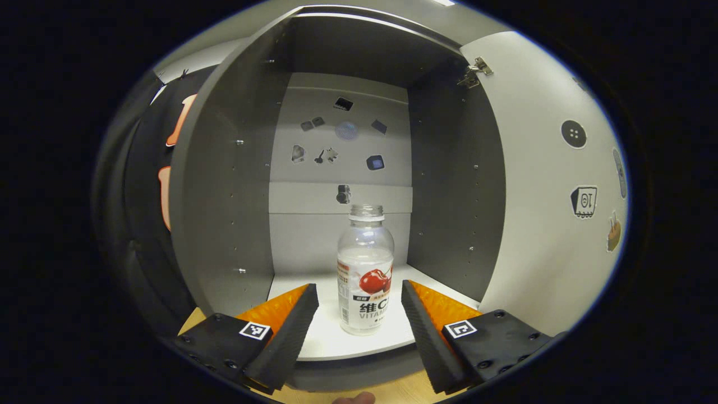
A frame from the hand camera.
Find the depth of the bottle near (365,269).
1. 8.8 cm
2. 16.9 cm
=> 2.
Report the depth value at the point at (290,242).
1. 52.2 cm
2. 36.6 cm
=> 2.
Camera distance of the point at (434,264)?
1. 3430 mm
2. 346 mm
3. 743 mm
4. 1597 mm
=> 2.
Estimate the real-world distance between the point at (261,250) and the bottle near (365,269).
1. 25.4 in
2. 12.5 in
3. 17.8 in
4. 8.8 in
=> 4.
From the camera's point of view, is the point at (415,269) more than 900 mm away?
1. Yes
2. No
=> 2.
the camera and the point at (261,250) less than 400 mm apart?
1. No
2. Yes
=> 2.
